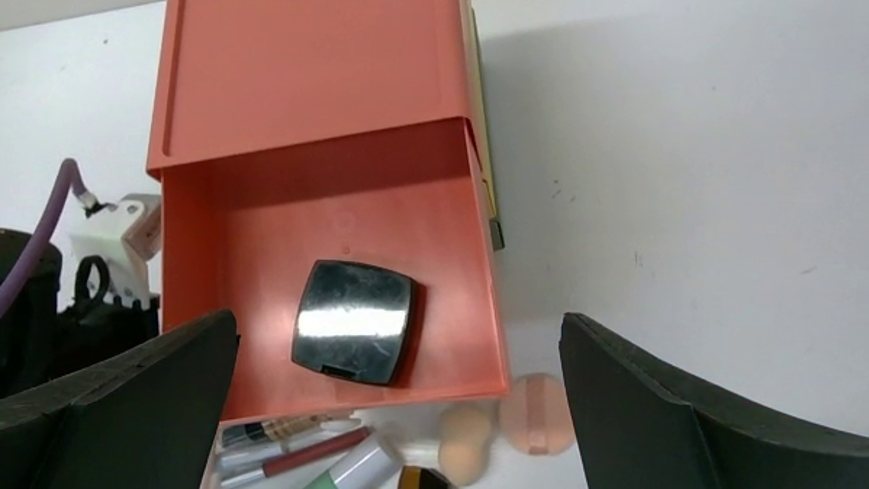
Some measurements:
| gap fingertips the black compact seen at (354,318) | 7.0 inches. |
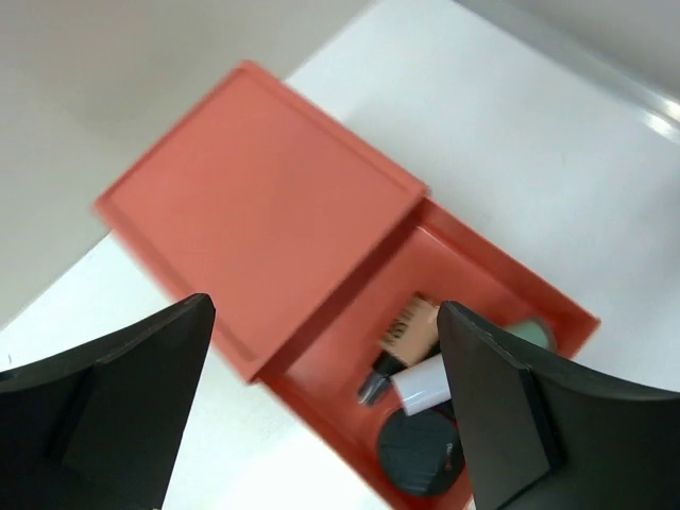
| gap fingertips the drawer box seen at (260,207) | 7.3 inches. |
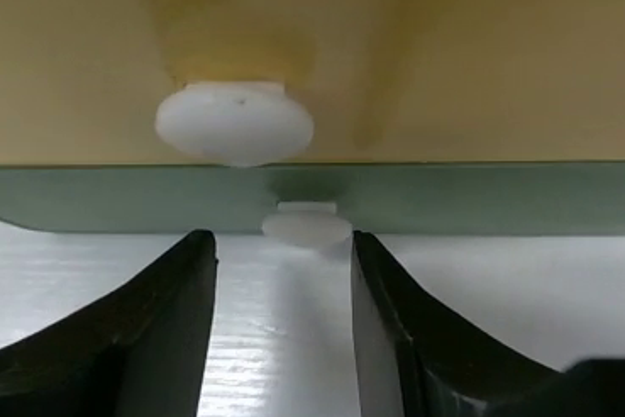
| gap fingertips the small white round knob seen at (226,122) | 2.6 inches. |
